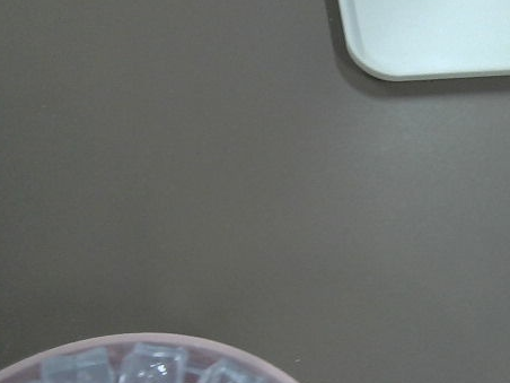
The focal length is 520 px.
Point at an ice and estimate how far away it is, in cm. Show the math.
Position in the image: (165, 372)
Opposite edges: (119, 373), (183, 379)
Size in pixels = √((183 - 119)² + (379 - 373)²) = 64 px
Actual size ≈ 2.7 cm
Distance from the camera = focal length × actual size / size in pixels = 520 × 2.7 / 64 = 21.9 cm
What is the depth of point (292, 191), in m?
0.329
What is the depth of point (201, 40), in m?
0.362
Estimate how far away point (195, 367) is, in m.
0.226
